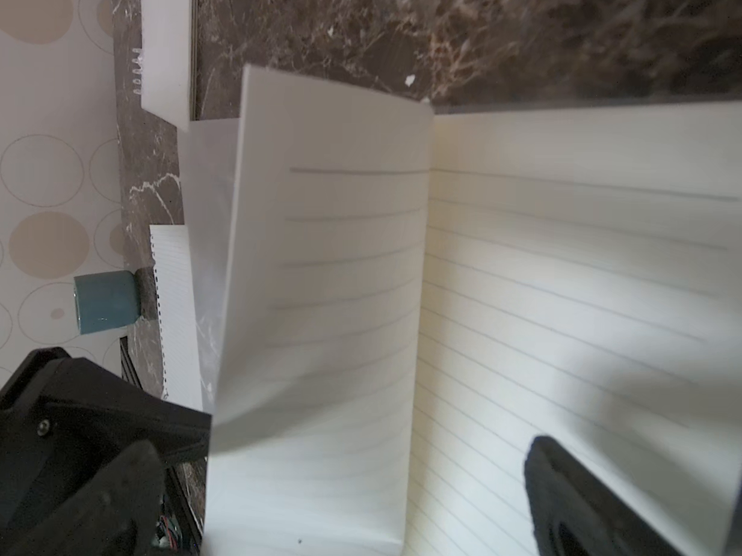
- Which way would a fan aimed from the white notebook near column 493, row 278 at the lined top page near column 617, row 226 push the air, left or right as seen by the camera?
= right
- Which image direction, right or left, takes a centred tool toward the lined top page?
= right
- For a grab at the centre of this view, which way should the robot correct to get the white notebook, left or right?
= right
